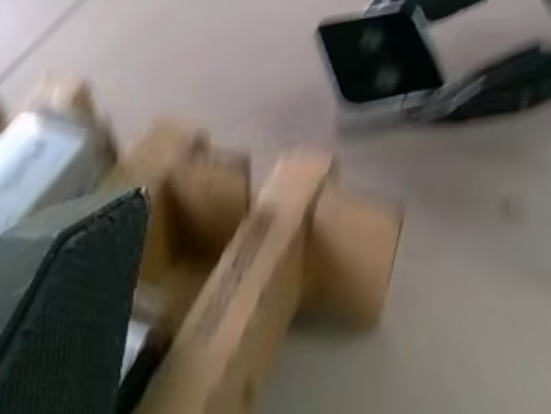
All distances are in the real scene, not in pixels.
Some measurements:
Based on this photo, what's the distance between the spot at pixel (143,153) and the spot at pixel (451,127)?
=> Estimated: 116mm.
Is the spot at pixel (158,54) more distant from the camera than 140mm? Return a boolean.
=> True
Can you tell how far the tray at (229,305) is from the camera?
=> The camera is 186mm from the tray at (229,305).
